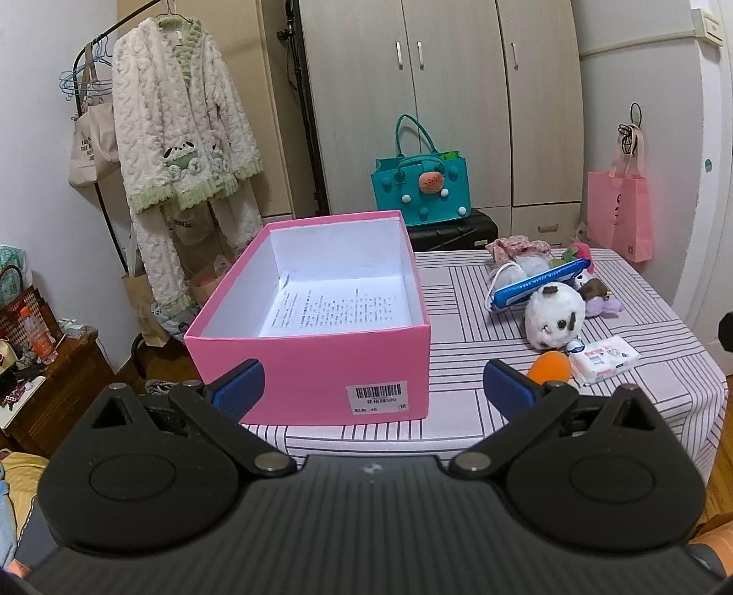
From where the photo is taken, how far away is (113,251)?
1.203m

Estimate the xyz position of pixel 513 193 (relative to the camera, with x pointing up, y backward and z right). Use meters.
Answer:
(0.349, -1.224, 0.561)

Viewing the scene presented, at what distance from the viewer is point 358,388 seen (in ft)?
0.891

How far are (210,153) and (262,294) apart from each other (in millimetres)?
766

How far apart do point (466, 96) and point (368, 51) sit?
376 millimetres

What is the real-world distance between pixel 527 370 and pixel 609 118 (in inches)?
45.65

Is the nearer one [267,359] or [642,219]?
[267,359]

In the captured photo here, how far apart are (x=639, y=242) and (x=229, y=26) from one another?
1.632 m

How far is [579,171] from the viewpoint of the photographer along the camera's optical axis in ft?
3.844

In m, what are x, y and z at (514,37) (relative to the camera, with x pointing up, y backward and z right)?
(0.893, -0.928, 0.526)

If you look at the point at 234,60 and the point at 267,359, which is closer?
the point at 267,359

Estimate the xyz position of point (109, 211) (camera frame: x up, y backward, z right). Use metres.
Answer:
(0.307, -1.136, -1.119)

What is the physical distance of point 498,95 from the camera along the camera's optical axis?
104.3cm

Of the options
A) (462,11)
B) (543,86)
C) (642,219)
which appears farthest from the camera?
(543,86)

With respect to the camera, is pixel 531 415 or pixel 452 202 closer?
pixel 531 415

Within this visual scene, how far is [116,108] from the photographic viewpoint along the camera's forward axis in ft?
2.115

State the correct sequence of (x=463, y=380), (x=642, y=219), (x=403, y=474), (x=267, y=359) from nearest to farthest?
(x=403, y=474)
(x=267, y=359)
(x=463, y=380)
(x=642, y=219)

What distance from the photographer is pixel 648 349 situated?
31.3 cm

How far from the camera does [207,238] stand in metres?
1.372

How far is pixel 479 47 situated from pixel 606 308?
1.049 metres

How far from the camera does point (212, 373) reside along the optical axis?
27.0 cm

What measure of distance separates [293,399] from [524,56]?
4.327 feet

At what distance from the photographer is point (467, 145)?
113.6cm
